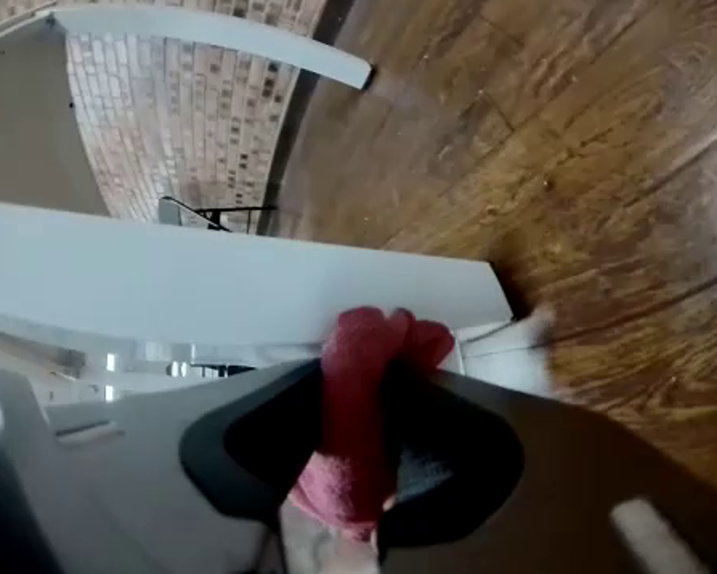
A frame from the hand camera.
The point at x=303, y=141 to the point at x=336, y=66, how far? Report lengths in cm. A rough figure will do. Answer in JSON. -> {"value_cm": 63}
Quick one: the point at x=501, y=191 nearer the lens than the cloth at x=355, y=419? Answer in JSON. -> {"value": false}
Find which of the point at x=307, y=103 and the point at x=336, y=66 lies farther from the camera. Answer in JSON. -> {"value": "point at x=307, y=103"}
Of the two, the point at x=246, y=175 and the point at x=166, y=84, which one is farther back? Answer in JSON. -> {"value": "point at x=246, y=175"}
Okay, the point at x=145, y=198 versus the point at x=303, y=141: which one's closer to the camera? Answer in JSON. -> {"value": "point at x=303, y=141"}
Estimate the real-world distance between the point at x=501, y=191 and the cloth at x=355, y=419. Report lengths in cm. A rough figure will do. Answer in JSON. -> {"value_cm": 20}
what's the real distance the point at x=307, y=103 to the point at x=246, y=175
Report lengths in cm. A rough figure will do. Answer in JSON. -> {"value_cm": 64}
